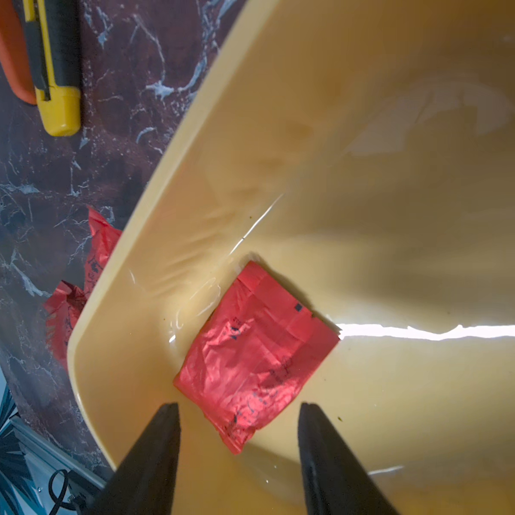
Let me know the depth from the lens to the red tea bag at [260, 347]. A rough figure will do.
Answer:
Approximately 6 in
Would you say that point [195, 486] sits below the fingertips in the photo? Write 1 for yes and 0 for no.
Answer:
1
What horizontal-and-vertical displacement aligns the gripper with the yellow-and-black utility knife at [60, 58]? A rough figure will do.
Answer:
Left by 4 in, up by 4 in
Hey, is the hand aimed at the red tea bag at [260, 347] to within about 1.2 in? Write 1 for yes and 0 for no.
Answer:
1
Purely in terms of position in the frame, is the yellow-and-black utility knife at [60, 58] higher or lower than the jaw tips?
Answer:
Higher
